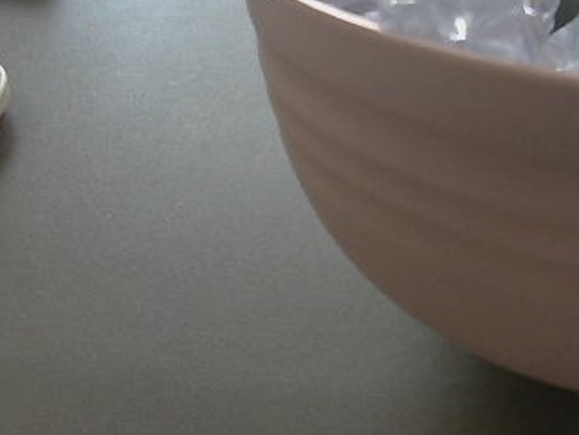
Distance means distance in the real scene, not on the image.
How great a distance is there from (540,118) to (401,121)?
25mm

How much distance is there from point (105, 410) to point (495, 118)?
0.166 m

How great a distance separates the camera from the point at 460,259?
151 mm

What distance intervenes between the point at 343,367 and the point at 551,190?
0.131m

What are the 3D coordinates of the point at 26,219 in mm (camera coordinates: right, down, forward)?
(-97, 1, 316)

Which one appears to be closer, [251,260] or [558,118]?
[558,118]

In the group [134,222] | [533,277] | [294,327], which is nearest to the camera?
[533,277]

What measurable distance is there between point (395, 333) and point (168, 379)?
0.229 ft

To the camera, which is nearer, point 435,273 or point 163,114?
point 435,273

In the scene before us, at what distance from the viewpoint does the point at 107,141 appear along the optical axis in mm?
344

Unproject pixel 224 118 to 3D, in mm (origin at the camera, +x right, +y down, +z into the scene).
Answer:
(-26, -41, 345)

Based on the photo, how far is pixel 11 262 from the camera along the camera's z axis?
0.300 metres

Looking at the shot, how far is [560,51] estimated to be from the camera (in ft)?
0.567

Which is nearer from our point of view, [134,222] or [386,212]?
[386,212]

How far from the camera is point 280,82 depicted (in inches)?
6.56

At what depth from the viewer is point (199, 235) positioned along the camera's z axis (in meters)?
0.298

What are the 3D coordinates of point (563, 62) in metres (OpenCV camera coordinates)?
(0.057, -0.032, 0.171)

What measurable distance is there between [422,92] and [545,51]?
57 millimetres

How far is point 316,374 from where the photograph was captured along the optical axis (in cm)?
24.9

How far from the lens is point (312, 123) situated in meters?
0.161

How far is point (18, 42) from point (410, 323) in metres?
0.255

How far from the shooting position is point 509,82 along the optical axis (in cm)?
12.1

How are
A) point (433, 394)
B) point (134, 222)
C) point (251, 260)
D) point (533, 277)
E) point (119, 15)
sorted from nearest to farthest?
point (533, 277), point (433, 394), point (251, 260), point (134, 222), point (119, 15)
